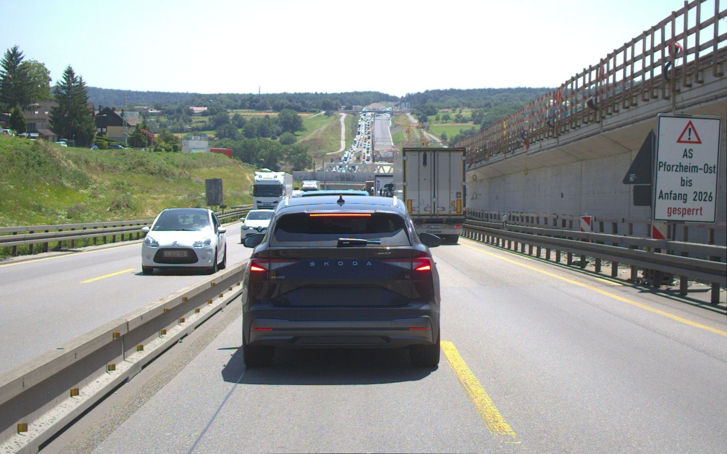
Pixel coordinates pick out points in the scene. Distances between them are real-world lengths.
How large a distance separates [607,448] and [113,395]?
392 cm

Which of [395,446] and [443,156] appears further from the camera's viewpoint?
[443,156]

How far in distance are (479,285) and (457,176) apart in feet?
93.7

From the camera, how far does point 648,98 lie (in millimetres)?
37762

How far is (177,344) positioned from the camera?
13438mm

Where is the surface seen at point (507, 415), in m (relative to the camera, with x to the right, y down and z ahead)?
(1.07, 1.40, 9.48)

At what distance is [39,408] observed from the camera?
8.05 m

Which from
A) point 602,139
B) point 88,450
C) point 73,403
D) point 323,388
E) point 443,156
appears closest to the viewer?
point 88,450

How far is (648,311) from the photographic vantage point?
61.6ft

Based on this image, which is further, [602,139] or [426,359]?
[602,139]

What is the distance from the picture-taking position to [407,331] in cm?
1093

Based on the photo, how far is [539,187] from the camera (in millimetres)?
72326

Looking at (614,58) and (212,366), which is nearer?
(212,366)

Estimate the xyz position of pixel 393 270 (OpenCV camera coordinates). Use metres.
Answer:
(0.28, 0.41, 11.00)

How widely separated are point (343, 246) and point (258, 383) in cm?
137

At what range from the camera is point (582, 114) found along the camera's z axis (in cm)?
4878

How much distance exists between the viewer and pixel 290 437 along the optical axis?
8495 millimetres

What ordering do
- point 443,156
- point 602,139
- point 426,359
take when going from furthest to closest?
point 443,156 → point 602,139 → point 426,359

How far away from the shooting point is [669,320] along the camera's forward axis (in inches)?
686

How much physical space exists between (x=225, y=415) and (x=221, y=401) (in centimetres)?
71

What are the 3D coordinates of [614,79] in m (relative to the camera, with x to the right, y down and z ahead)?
(8.40, -4.69, 42.92)

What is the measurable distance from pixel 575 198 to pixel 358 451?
50.9 m

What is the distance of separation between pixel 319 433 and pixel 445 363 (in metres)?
3.09
